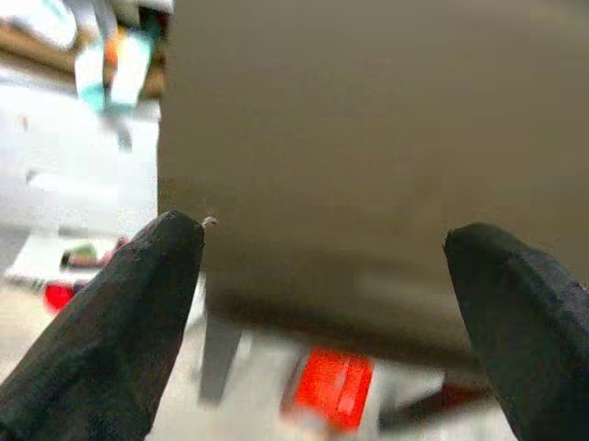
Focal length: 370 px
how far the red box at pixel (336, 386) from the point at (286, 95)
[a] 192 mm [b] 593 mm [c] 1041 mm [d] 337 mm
[b] 593 mm
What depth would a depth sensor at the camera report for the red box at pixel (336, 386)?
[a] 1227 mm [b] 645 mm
[b] 645 mm
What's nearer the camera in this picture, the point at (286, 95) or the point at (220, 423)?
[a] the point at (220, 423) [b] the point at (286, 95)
[b] the point at (286, 95)
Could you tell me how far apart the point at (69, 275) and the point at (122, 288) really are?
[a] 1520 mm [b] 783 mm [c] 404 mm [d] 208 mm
[b] 783 mm
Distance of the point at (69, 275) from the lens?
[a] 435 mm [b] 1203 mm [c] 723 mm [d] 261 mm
[c] 723 mm
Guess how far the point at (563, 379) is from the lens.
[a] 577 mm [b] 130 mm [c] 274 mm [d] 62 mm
[d] 62 mm
